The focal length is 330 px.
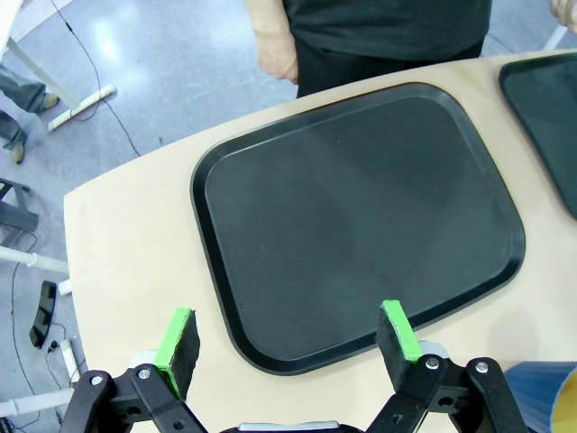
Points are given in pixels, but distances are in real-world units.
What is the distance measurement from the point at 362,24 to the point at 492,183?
26.6cm

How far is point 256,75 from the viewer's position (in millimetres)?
1454

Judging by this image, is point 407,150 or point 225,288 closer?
point 225,288

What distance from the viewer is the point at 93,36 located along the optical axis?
67.68 inches

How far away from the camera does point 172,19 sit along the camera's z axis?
1649mm

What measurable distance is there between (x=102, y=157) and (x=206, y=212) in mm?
1396

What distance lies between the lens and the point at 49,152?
149.2 centimetres

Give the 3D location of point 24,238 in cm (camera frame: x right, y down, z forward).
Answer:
(-143.8, 9.3, 137.1)

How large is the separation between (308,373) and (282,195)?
188mm

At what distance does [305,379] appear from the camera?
11.80 inches

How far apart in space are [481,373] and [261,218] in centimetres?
28.3

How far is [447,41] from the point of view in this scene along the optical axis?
0.39 m

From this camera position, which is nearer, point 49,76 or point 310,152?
point 310,152

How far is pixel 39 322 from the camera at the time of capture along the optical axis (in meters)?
1.18

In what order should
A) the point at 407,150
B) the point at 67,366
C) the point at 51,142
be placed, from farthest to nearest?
the point at 51,142 > the point at 67,366 > the point at 407,150

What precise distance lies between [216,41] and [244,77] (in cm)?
33.4

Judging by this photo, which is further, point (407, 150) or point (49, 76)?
point (49, 76)

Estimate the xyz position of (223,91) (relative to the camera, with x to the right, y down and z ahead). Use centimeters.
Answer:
(-30.6, -61.7, 144.7)

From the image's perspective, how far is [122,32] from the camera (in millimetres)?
1681

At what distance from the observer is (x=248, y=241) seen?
339 millimetres

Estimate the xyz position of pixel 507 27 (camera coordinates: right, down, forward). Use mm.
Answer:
(1332, -1178, 1398)

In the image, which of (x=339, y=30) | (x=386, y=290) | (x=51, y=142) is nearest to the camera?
(x=386, y=290)

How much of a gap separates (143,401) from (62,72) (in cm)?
240.5
